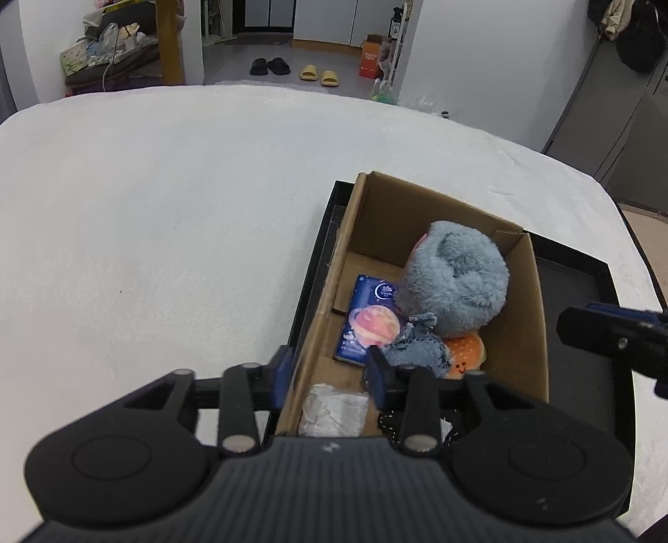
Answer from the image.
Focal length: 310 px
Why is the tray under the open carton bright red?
The tray under the carton is actually black, not red.
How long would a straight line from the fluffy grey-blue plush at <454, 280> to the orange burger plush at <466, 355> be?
about 0.064 m
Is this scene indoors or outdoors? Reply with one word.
Indoors
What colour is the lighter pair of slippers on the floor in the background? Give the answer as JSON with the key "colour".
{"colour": "yellow"}
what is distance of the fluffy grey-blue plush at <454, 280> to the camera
about 0.198 m
